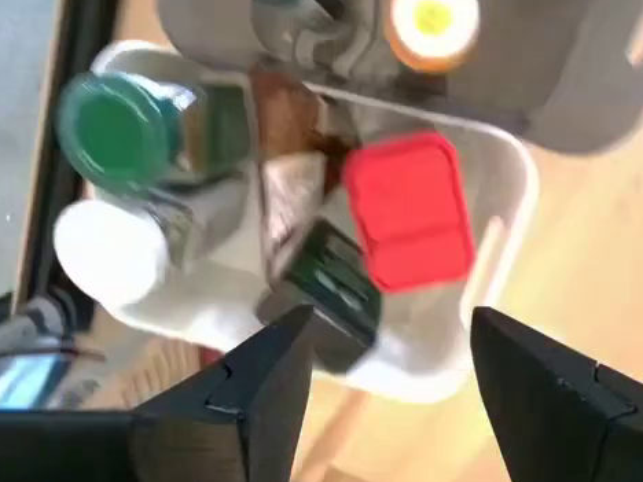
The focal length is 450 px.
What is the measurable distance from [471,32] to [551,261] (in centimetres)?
17.2

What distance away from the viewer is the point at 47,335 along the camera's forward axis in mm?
255

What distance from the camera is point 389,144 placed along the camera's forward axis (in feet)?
0.591

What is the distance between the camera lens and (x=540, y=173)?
25.1 cm

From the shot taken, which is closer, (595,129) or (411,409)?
(595,129)

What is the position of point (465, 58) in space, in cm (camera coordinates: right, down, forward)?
(7.8, -10.0, 23.8)

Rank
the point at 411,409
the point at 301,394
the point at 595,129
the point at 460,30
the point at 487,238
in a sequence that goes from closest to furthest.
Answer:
the point at 301,394 < the point at 460,30 < the point at 595,129 < the point at 487,238 < the point at 411,409

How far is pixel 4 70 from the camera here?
116.5 centimetres

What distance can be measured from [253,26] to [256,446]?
239 millimetres

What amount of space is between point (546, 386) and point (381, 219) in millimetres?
123

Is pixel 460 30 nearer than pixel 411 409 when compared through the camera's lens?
Yes

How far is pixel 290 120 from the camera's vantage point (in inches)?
7.22

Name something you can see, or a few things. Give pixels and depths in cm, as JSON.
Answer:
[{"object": "white-capped bottle", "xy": [110, 250], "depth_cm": 18.9}, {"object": "red-capped container", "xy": [408, 208], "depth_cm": 18.4}, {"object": "white bin", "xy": [511, 202], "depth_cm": 19.1}, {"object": "dark green-labelled bottle", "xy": [335, 286], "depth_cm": 22.4}, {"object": "green-lidded jar", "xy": [120, 122], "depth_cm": 16.8}]

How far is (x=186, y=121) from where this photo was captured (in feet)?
0.598

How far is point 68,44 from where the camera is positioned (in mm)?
257

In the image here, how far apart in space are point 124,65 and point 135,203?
0.059 metres

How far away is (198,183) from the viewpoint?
0.741 feet

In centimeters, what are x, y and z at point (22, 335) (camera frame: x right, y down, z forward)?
(-16.3, 5.2, 25.1)
